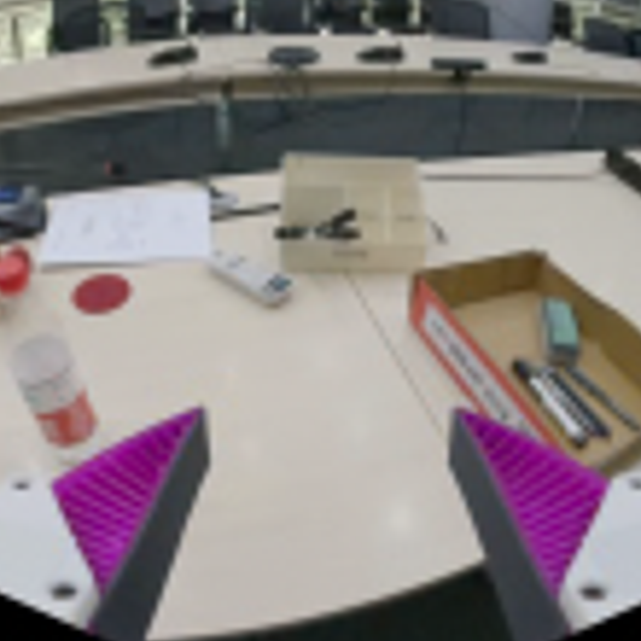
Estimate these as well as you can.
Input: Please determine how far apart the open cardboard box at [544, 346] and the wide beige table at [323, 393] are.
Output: 303 mm
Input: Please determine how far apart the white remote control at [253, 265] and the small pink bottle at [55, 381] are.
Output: 368 mm
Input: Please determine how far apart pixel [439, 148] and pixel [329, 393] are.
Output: 2083 mm
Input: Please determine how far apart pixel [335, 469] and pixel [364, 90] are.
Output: 1789 mm
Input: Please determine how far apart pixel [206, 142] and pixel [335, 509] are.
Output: 2146 mm
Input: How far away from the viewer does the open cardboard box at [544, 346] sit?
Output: 636 mm
